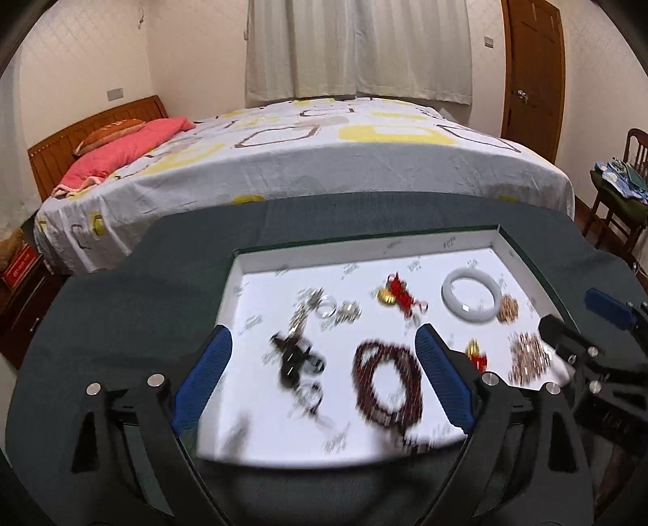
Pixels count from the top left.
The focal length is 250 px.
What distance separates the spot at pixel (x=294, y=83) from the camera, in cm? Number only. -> 140.9
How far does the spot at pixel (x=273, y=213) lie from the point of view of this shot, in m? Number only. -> 0.422
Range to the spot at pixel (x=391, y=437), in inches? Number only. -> 5.4
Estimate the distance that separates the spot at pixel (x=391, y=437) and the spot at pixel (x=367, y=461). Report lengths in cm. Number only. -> 2.4
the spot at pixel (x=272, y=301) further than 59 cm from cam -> no
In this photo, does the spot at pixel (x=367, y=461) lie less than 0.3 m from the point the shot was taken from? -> yes
